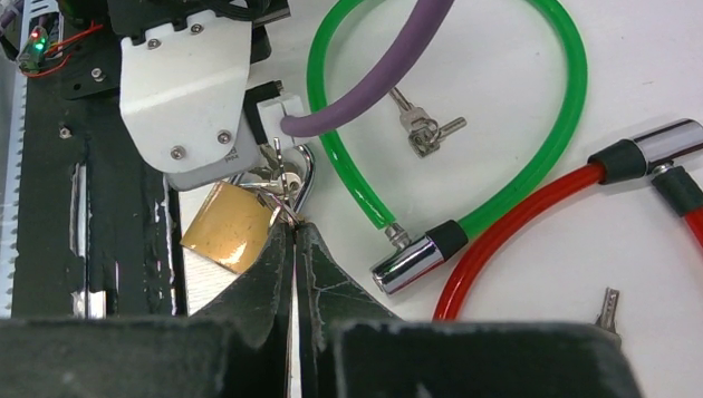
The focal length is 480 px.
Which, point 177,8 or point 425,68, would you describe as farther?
point 425,68

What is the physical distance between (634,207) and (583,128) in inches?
2.29

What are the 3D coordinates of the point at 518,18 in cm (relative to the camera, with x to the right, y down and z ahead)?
(12.2, -13.3, 36.2)

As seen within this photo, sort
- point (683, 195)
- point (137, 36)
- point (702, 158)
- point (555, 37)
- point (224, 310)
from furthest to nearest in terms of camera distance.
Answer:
point (555, 37) > point (702, 158) > point (683, 195) > point (137, 36) > point (224, 310)

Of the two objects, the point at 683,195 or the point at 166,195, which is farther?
the point at 166,195

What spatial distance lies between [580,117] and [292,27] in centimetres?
21.8

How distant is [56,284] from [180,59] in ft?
0.685

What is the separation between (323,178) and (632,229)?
18.8 cm

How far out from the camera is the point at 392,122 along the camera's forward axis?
33.9cm

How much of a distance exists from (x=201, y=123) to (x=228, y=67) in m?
0.024

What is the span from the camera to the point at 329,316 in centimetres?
8.0

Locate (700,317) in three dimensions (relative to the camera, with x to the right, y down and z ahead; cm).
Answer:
(18.7, 6.3, 28.3)

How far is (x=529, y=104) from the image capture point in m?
0.336

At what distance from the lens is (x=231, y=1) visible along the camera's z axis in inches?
8.20

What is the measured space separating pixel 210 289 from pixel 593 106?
0.910 feet

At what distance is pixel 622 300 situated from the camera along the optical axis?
288 mm

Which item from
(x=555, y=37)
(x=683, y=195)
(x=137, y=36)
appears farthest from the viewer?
(x=555, y=37)

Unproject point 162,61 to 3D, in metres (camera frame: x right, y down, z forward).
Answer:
(-0.079, -0.057, 0.191)

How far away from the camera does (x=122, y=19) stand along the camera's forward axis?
0.674ft

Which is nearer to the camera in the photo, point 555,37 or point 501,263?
point 501,263

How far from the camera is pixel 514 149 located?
0.325 metres

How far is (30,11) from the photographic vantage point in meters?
0.404

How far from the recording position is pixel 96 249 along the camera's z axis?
1.039 feet
